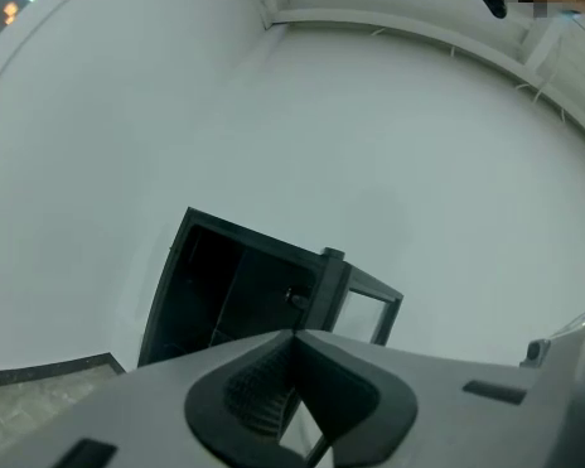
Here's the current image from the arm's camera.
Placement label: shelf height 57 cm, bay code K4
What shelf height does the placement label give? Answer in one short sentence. The shelf height is 57 cm.
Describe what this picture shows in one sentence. A wide-angle camera above a grey and black gripper looks towards a dark, box-like object with an open frame beside it, in front of a plain pale wall.
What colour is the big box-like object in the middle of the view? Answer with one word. Black
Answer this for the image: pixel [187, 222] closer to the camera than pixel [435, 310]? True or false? true
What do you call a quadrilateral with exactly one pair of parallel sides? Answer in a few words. A trapezium, or trapezoid
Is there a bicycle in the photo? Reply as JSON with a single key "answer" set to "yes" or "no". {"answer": "no"}
